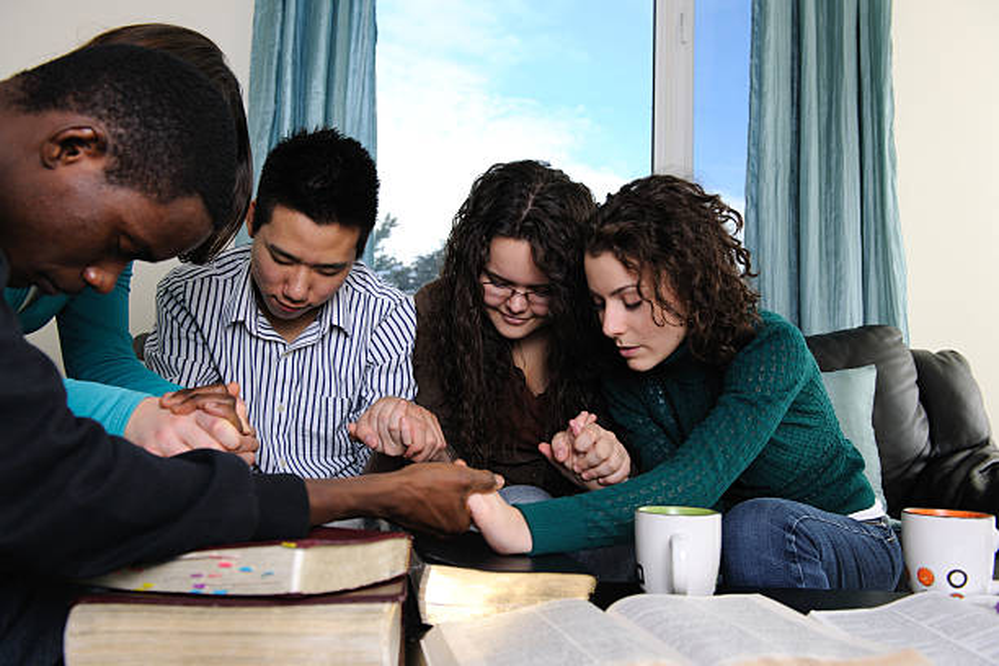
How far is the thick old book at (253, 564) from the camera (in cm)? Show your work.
Opposite edges: (96, 586), (410, 546)
Real size ≈ 22.1 cm
Size in the image = √((410 - 96)² + (586 - 546)²) = 317 px
Focal length ≈ 790 px
Distance from the camera = focal length × real size / size in the image = 790 × 22.1 / 317 = 55.1 cm
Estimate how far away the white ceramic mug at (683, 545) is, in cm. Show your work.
Opposite edges: (679, 506), (679, 595)
Real size ≈ 9.4 cm
Size in the image = 595 - 506 = 89 px
Distance from the camera = focal length × real size / size in the image = 790 × 9.4 / 89 = 83.4 cm
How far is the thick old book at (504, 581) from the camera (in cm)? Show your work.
Opposite edges: (417, 608), (595, 577)
Real size ≈ 16.0 cm
Size in the image = √((595 - 417)² + (608 - 577)²) = 181 px
Distance from the camera = focal length × real size / size in the image = 790 × 16.0 / 181 = 69.8 cm
